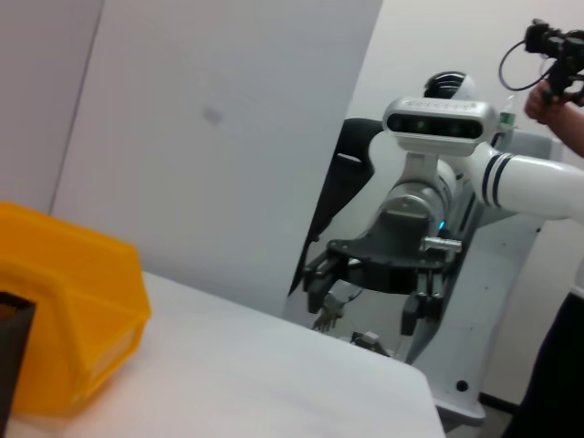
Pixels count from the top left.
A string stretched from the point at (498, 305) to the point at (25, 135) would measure one hundred seventy-seven centimetres.
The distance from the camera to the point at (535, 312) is three hundred one centimetres.
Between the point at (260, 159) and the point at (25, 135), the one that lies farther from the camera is the point at (260, 159).
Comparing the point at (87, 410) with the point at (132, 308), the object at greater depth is the point at (132, 308).
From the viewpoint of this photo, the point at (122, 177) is eighty-nine centimetres away.
